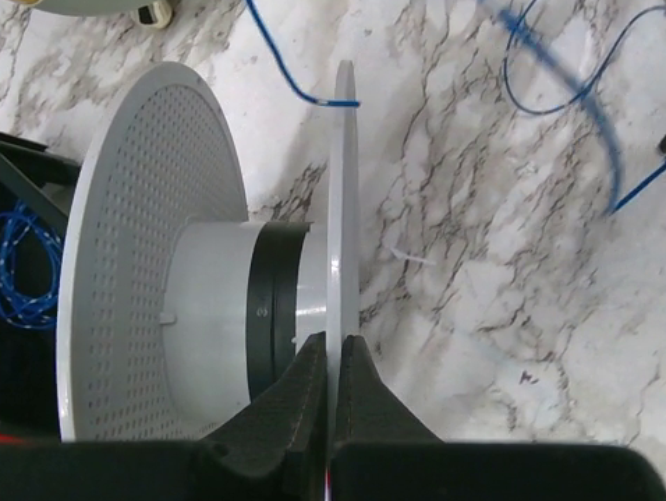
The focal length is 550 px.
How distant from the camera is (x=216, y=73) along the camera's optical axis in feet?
1.17

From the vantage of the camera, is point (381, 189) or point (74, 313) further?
point (381, 189)

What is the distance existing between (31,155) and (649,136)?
34.8 centimetres

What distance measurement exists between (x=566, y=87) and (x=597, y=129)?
2.8 cm

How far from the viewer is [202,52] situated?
35.9 centimetres

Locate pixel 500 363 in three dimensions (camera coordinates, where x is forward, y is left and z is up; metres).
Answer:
(0.299, -0.094, -0.063)

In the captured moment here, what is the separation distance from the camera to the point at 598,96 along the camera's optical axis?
29.1 centimetres

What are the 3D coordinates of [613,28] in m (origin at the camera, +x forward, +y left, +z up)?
(0.290, -0.151, 0.119)

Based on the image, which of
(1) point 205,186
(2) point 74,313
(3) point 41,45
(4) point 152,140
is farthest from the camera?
(3) point 41,45

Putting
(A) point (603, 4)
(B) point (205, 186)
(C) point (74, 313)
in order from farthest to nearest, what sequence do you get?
(A) point (603, 4)
(B) point (205, 186)
(C) point (74, 313)

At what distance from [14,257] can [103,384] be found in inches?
11.58

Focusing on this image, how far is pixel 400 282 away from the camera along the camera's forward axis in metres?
0.32

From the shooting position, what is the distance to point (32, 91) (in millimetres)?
396

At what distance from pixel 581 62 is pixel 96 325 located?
0.28m

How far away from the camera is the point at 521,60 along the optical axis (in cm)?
30.3

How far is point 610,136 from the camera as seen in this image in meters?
0.29

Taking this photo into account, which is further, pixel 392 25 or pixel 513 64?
pixel 392 25

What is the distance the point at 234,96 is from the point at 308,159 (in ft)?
0.21

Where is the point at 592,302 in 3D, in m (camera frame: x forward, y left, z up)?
(0.287, -0.141, -0.028)

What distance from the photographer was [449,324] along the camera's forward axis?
0.31 m

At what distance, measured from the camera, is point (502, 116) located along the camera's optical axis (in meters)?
0.30

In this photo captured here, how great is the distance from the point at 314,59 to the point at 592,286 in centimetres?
20.9

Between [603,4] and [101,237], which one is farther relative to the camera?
[603,4]
